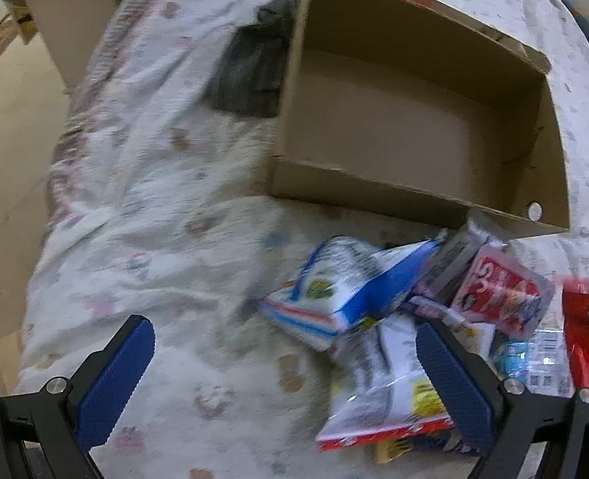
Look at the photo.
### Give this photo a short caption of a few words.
Colourful packets beside an empty box

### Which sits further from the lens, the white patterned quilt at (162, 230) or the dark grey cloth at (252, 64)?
The dark grey cloth.

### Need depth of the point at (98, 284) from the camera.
0.21 meters.

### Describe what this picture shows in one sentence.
Two blue gripper fingers reach over a white floral bedspread where a pile of shiny, colourful packets lies in front of an open, empty brown box.

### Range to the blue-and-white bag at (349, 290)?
0.18 meters.

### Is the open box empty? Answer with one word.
Yes

